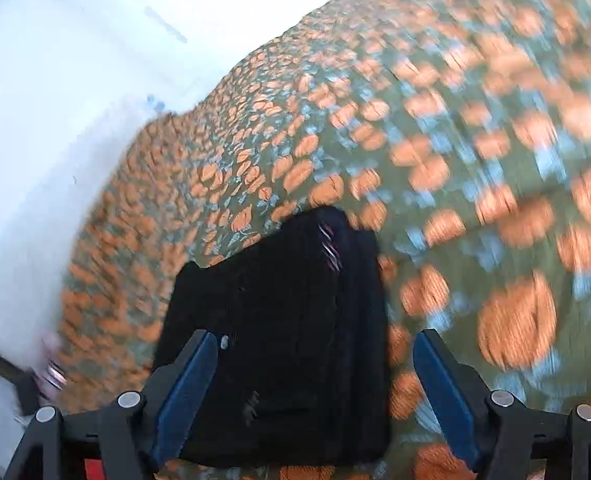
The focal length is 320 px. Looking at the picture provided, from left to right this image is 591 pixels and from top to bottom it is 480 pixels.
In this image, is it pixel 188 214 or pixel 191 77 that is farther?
pixel 191 77

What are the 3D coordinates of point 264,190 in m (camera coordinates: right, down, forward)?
(-0.045, -0.071, 0.449)

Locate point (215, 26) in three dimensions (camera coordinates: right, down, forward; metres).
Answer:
(-0.622, -1.595, 1.937)

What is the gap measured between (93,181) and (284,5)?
5.604ft

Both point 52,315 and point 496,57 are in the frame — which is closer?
point 496,57

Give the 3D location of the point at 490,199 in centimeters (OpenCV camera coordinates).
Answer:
(13.2, -2.8, 18.7)

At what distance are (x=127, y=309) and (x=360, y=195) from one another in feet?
1.943

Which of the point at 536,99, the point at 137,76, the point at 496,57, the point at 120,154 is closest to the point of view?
the point at 536,99

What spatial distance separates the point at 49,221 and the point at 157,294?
3.290ft

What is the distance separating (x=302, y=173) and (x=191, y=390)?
34.3 centimetres

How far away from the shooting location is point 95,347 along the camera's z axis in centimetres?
68.7

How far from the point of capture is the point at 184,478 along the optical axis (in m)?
0.233

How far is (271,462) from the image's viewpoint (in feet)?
0.591

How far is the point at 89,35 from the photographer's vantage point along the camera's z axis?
1.770 meters

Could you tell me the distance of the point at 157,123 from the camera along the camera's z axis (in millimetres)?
1599

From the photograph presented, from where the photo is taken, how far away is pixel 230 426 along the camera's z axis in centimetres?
21.6

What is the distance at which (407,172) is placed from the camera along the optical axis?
10.11 inches

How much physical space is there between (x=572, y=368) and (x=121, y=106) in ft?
6.970

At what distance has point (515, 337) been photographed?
0.428 ft

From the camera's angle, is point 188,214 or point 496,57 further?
point 188,214

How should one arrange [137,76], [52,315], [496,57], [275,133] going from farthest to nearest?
[137,76]
[52,315]
[275,133]
[496,57]

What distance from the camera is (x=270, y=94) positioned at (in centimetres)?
76.5

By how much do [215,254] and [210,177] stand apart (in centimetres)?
29.5
